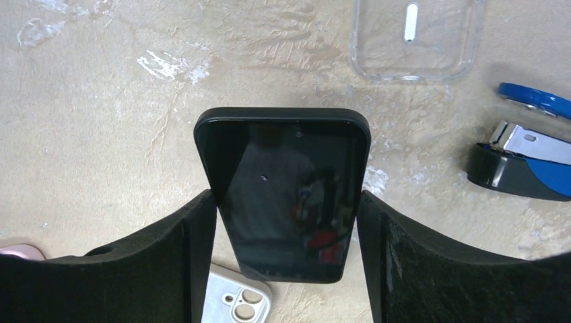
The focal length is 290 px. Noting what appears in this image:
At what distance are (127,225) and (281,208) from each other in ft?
0.45

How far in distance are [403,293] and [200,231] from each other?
0.250 feet

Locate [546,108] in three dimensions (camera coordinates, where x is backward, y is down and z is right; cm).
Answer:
(-16.7, -3.4, 14.8)

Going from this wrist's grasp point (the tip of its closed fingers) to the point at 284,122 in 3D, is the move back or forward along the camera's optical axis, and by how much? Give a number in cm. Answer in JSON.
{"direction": "back", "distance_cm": 3.1}

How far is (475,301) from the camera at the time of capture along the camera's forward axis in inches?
2.22

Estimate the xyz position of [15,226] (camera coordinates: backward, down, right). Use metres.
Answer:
(-0.216, 0.045, -0.206)

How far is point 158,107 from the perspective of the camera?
0.19 m

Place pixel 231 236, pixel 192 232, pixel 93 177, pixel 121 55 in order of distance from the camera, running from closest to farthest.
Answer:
pixel 192 232, pixel 231 236, pixel 121 55, pixel 93 177

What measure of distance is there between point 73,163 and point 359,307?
244 mm

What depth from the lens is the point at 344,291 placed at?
0.23 metres

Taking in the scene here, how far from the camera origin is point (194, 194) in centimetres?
21.0

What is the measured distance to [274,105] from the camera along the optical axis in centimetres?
19.3

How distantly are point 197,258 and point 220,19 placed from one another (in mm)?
142

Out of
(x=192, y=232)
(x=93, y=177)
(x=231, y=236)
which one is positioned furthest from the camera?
(x=93, y=177)

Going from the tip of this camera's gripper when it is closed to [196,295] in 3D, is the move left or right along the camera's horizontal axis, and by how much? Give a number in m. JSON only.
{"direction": "left", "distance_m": 0.034}

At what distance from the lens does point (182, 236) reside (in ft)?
0.32

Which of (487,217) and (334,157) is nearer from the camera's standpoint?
(334,157)

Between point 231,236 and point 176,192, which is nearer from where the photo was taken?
point 231,236

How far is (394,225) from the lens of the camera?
96 millimetres

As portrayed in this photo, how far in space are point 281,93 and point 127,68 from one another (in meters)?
0.10

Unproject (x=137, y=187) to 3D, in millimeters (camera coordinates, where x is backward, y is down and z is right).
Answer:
(-209, 15, -110)

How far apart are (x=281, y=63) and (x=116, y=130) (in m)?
0.12

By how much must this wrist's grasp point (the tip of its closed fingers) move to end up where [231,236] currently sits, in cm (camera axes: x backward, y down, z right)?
(-1.3, 2.4, -3.2)

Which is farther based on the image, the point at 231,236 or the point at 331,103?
the point at 331,103

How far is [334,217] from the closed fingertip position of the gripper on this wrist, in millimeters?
26

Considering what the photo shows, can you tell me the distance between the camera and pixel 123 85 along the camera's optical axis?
188mm

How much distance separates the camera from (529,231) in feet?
0.72
